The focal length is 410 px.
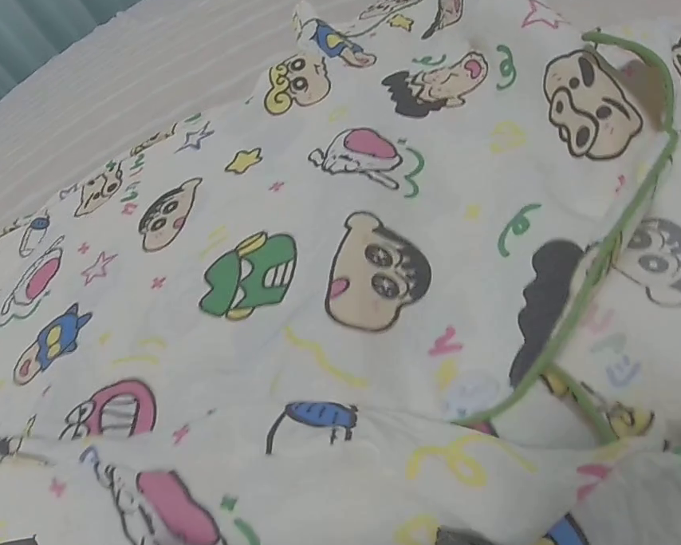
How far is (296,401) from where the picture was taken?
0.422 ft

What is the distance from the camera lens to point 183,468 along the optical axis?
10.8 centimetres

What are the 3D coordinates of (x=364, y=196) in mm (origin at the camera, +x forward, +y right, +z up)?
(184, 11, 33)

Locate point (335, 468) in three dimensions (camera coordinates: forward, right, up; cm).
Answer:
(11.1, 0.0, -5.5)

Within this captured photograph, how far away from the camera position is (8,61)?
42.26 inches

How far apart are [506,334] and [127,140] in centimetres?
32.6

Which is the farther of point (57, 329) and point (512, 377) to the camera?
point (57, 329)

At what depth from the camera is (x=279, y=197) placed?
0.205 m

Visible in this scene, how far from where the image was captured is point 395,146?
0.666ft

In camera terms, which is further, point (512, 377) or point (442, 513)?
point (512, 377)

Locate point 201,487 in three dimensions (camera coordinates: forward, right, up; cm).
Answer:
(10.5, -3.8, -6.3)

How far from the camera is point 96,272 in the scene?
8.39 inches

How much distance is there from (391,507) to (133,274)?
0.566ft

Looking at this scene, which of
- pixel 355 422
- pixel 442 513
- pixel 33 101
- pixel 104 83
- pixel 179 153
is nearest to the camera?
pixel 442 513

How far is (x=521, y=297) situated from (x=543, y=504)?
0.064 metres

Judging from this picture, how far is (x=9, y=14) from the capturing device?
0.988 meters

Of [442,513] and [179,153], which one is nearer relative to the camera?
[442,513]

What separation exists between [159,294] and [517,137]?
0.184 m

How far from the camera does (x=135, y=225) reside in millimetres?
230

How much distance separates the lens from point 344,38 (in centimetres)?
27.1

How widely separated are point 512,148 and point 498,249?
0.062 meters

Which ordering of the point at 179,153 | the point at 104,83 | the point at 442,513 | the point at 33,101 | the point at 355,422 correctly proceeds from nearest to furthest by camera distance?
the point at 442,513
the point at 355,422
the point at 179,153
the point at 104,83
the point at 33,101

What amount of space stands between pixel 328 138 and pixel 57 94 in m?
0.642
